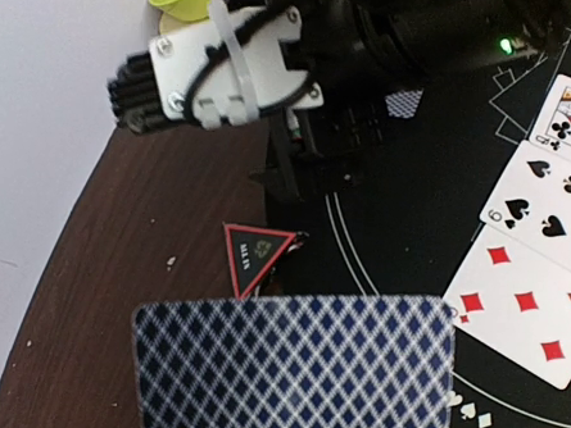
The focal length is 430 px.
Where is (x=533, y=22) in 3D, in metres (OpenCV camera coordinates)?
(0.091, -0.073, 0.132)

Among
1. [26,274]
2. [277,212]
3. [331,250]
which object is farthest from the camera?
[26,274]

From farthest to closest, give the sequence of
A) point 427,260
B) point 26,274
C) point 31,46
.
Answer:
point 26,274 > point 31,46 > point 427,260

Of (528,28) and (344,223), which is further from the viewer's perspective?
(344,223)

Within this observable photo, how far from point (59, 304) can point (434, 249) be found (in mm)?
350

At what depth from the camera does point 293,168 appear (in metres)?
0.220

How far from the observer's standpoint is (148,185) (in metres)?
0.381

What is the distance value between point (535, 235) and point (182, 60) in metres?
0.201

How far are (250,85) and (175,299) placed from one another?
19.8 cm

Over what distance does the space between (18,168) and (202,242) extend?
223 millimetres

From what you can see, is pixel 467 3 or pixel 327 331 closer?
pixel 327 331

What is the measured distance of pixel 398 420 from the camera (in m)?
0.066

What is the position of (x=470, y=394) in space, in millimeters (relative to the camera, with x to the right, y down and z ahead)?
(98, 94, 200)

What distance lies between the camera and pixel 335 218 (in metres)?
0.277

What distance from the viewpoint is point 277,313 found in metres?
0.068

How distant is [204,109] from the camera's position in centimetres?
17.5

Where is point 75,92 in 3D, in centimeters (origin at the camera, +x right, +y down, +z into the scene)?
(-21.7, -12.9, 40.1)

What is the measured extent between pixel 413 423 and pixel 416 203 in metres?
0.203

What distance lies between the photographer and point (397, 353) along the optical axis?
0.220 feet

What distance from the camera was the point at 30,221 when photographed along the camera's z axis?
400 millimetres

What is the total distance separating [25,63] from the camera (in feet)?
1.146

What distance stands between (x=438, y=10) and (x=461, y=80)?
14.7 centimetres

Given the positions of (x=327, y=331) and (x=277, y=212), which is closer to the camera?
(x=327, y=331)
